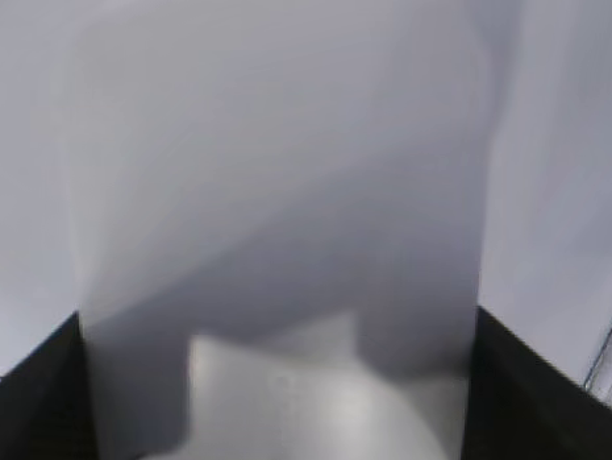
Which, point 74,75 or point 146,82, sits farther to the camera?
point 74,75

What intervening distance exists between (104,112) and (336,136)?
0.032 metres

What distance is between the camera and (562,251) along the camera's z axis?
0.242m

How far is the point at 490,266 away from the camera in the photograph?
24.3 centimetres

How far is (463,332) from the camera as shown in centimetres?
10.6

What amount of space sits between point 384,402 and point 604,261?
17.2 centimetres

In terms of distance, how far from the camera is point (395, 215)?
0.093 metres

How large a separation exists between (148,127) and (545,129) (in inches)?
6.96

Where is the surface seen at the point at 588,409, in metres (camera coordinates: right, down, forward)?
(0.036, 0.023, 0.085)

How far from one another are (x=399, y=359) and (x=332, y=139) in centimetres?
3.6

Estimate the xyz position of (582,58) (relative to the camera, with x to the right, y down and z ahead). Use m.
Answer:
(0.093, -0.058, 0.219)

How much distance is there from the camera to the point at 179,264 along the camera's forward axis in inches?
3.68

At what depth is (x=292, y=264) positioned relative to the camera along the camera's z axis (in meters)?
0.094

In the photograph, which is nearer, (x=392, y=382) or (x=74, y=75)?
(x=392, y=382)

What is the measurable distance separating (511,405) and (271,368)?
0.034 meters

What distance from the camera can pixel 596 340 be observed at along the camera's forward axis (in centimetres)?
25.5

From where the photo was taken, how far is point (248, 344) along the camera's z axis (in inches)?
3.86

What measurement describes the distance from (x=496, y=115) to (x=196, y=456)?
0.166m

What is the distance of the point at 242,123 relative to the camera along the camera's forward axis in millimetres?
87

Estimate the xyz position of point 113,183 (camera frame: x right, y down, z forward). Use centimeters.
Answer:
(-2.7, -0.7, 9.0)
